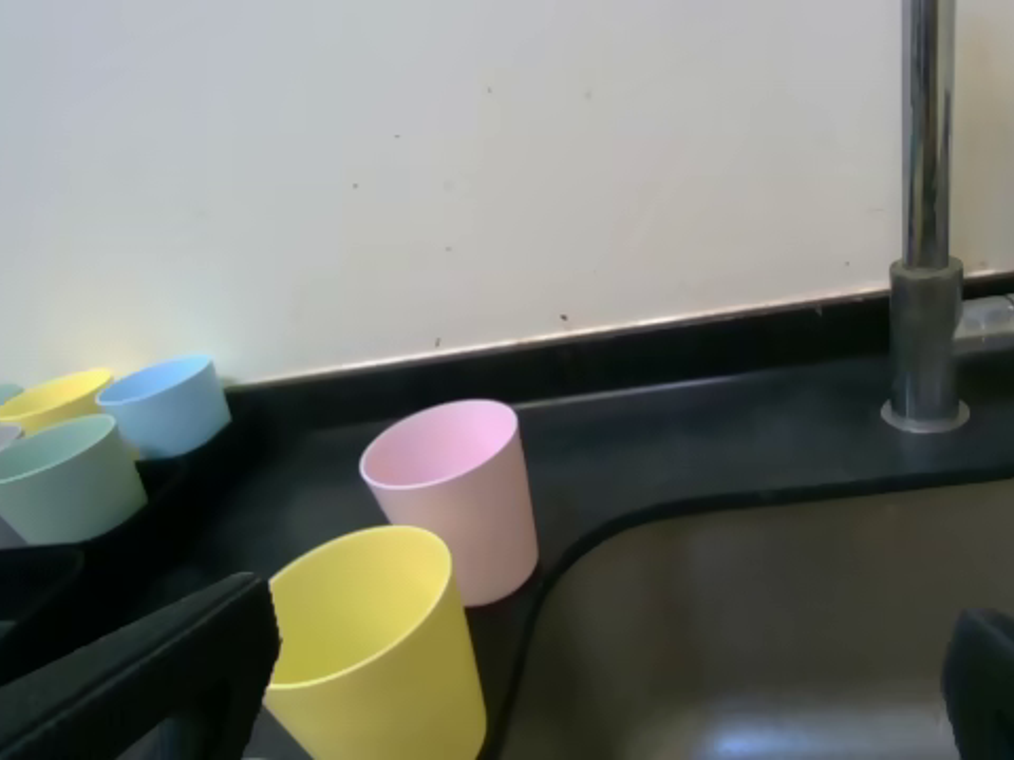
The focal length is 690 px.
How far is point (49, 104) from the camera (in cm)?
47.8
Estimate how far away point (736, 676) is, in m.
0.430
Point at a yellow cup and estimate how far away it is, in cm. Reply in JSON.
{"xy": [374, 687], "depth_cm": 21.9}
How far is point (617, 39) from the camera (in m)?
0.436
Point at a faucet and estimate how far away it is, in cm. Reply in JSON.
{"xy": [943, 328], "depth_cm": 37.9}
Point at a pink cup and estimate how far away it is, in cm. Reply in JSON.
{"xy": [465, 509], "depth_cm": 31.2}
